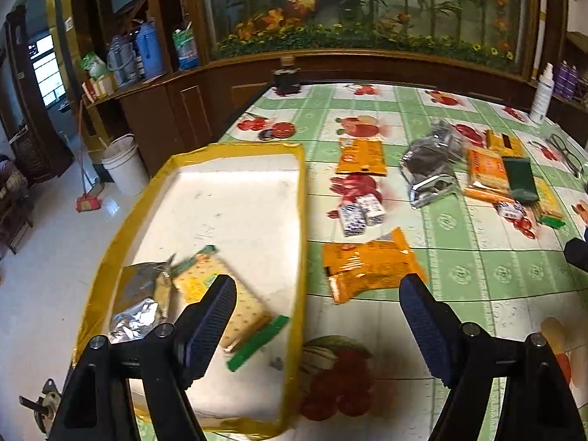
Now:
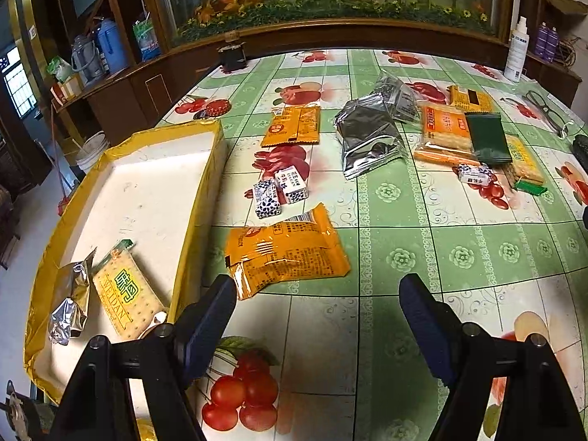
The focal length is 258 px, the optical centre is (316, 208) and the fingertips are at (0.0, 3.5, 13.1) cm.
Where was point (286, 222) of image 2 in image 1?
[378, 241]
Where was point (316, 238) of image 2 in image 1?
[400, 255]
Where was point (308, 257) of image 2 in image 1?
[396, 270]
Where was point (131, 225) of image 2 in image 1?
[209, 231]
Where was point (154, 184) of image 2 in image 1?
[230, 195]
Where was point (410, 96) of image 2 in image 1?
[460, 140]
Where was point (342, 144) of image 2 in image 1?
[409, 178]
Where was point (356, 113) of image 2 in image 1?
[421, 153]
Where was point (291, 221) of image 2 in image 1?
[381, 240]
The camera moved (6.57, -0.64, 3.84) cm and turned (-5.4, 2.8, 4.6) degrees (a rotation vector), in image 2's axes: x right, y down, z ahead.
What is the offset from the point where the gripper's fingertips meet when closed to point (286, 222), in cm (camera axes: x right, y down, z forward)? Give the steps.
Match in image 1: (378, 241)
Lens distortion: small
With the camera's turn undone = (378, 241) rotated by (5.4, -2.8, -4.6) degrees = (366, 212)
Parallax in x = 366 − 286 = 80 px
Pixels from centre = 366 − 316 = 50 px
Depth = (focal length × move right − pixels from centre × move ahead) / parallax = (258 × 6.57 − 50 × 3.84) / 80 = (1695.06 − 192) / 80 = 1503.06 / 80 = 18.8 cm
Right of the camera = (x − centre x) × depth / focal length = (286 − 316) × 18.8 / 258 = -2.2 cm
Down from the camera = (y − centre y) × depth / focal length = (222 − 208) × 18.8 / 258 = 1.0 cm
From the fingertips = (right, down, depth) − fingertips = (-2.2, 1.0, 18.8) − (0.0, 3.5, 13.1) = (-2.2, -2.5, 5.7) cm
Between the fingers? no
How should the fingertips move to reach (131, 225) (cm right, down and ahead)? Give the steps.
Match in image 1: (209, 231)
Lens distortion: too large to triangulate
Depth by eye ≈ 21.3 cm
Right of the camera ≈ -18.9 cm
Down from the camera ≈ 1.7 cm
From the fingertips = (right, down, depth) − fingertips = (-18.9, 1.7, 21.3) − (0.0, 3.5, 13.1) = (-18.9, -1.8, 8.2) cm
Between the fingers? no
